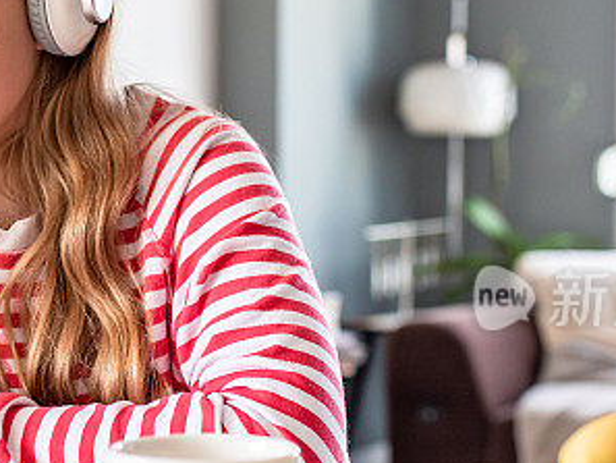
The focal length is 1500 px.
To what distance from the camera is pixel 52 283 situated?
1308 millimetres

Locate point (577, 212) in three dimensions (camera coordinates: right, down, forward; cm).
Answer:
(90, -6, 523)

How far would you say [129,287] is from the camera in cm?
132

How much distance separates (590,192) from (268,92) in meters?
1.33

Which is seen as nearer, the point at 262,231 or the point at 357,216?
the point at 262,231

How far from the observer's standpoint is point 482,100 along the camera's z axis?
484 cm

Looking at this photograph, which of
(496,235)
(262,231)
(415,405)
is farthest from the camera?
(496,235)

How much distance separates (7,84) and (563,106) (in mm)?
4068

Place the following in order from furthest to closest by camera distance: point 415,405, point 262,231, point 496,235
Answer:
point 496,235, point 415,405, point 262,231

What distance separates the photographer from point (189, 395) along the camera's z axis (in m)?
1.11

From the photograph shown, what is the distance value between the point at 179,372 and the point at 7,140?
0.28 metres

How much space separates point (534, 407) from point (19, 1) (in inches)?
108

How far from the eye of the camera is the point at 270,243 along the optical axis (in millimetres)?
1249

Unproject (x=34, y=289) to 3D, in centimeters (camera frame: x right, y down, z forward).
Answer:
(-24, 5, 132)

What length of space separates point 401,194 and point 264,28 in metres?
1.11

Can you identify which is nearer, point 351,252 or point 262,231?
point 262,231

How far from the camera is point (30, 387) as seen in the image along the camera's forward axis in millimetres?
1297

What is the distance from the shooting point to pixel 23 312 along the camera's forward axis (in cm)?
133

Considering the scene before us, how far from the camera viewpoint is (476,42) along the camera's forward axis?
17.4ft

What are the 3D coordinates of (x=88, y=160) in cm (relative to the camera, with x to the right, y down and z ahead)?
(-20, -6, 133)

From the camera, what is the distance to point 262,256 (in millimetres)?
1238

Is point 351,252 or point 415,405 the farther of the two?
point 351,252

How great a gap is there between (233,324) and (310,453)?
15cm
